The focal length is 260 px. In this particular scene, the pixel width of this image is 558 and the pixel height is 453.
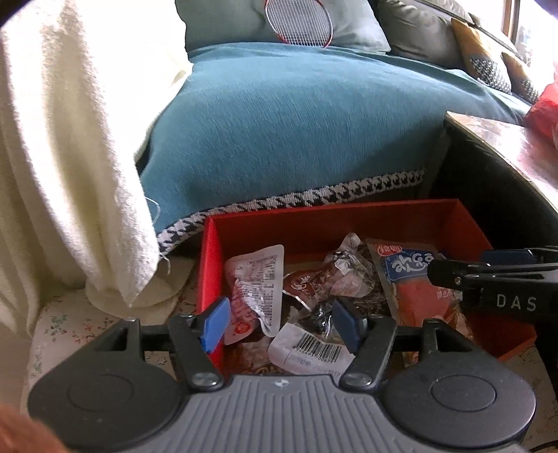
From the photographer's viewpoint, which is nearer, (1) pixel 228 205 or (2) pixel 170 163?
(2) pixel 170 163

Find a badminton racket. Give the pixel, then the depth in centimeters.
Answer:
[296,21], 52.6 centimeters

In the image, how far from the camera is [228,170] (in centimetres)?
21.2

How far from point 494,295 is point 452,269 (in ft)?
0.111

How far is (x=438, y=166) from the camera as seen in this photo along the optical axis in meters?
0.307

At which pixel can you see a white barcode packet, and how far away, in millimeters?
(314,352), 164 millimeters

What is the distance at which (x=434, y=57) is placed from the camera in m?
0.733

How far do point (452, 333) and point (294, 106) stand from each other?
0.717ft

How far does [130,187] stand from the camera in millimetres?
156

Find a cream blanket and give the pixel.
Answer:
(62, 156)

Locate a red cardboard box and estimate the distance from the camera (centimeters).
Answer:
(209, 264), 20.4 centimeters

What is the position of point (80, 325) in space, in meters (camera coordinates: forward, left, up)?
(0.215, 0.224, -0.094)

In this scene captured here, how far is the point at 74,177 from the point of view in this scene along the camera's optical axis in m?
0.150

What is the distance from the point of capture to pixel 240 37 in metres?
0.509

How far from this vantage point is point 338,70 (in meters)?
0.307

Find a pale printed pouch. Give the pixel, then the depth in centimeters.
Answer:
[254,278], 22.5 centimeters

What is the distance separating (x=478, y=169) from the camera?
9.43 inches

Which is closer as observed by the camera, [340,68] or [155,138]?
[155,138]

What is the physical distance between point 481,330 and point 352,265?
6.49 inches

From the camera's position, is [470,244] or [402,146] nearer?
[470,244]

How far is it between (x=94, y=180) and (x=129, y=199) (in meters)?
0.038

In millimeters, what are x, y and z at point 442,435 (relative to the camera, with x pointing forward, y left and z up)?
(35, -34, -41)

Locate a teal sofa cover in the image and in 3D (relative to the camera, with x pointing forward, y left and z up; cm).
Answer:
(296, 122), at (21.7, -1.5, 10.7)
